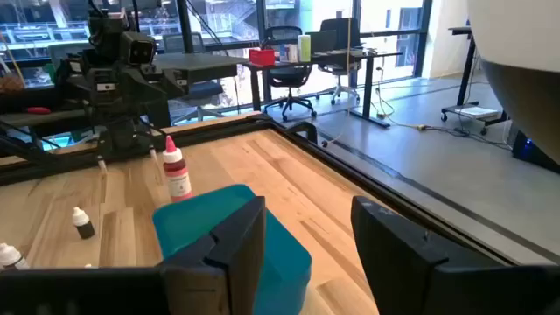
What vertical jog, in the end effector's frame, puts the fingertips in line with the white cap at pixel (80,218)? down by 164 millimetres
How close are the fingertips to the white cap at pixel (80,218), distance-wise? 423 millimetres
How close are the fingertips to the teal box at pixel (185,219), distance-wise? 278 millimetres
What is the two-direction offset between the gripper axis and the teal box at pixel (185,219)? left by 133 millimetres, down by 136 millimetres
